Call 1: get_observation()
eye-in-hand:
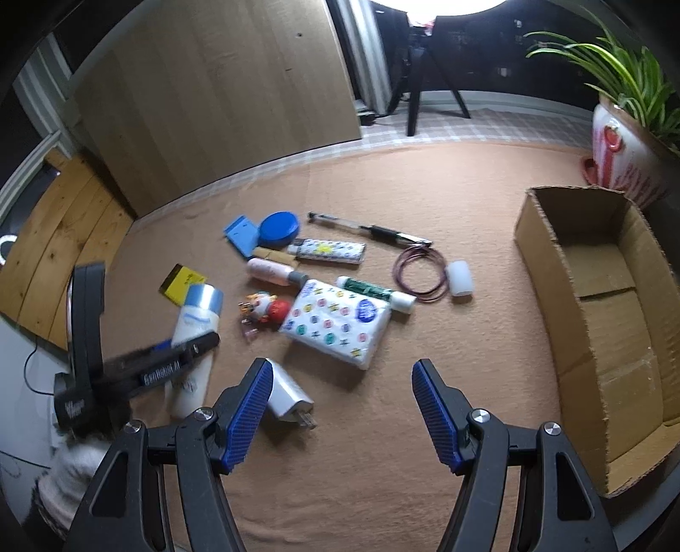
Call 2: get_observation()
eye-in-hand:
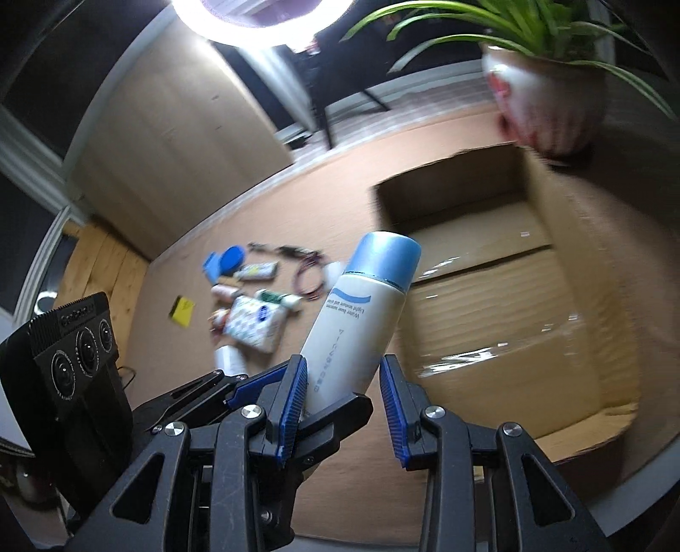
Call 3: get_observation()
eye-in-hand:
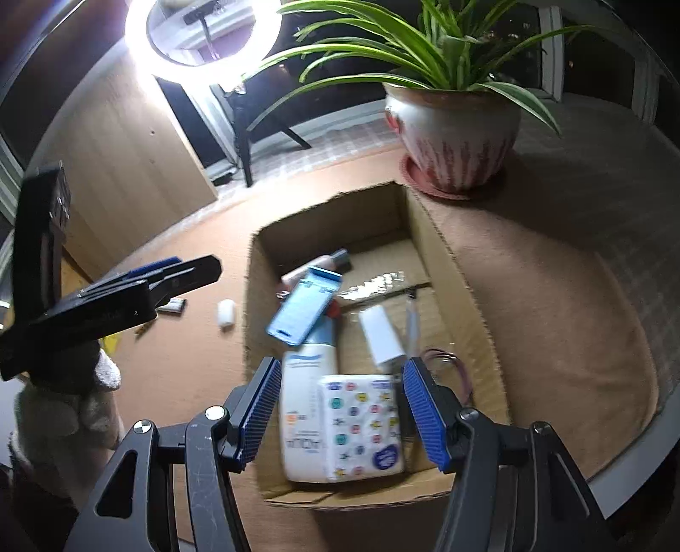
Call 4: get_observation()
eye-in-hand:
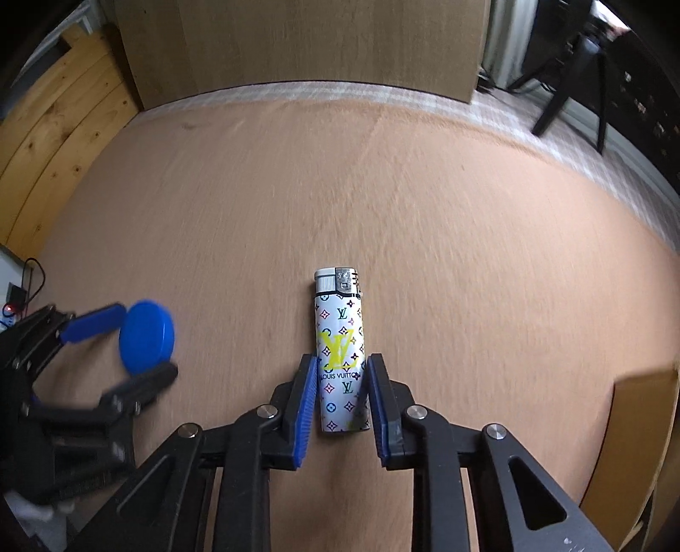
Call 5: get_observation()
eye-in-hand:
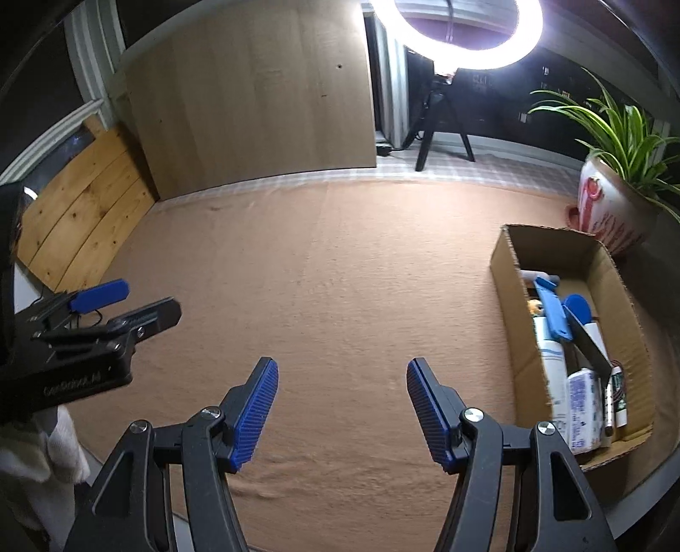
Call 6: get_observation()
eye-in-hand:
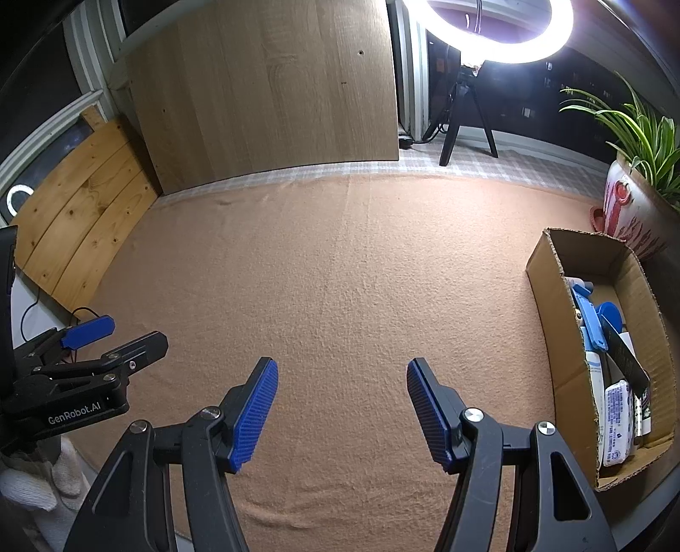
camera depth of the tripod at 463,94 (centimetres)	30.7
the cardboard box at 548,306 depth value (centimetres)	20.4
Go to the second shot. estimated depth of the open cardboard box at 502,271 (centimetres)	20.8
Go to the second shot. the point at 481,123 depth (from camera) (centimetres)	29.3
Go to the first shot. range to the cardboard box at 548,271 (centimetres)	16.2
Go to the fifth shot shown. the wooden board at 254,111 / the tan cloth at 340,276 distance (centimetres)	37.9
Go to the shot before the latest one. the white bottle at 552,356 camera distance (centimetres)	18.0
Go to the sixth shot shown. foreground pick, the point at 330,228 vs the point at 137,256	point at 330,228
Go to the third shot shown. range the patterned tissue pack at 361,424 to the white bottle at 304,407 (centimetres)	4.9
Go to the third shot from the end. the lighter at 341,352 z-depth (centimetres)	11.9
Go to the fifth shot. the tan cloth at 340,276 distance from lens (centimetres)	31.3
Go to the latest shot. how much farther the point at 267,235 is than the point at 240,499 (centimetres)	18.0
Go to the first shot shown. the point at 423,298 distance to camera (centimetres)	22.3
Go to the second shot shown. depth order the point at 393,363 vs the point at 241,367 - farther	point at 241,367
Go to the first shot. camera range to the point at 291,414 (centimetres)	17.8
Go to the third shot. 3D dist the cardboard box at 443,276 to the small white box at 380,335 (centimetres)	7.2
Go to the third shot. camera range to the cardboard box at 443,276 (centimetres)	20.5
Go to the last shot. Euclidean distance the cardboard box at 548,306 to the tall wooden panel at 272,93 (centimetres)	51.2
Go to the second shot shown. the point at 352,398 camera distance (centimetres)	10.6
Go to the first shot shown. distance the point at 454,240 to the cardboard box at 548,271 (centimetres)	10.4
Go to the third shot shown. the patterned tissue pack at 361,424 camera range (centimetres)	15.9
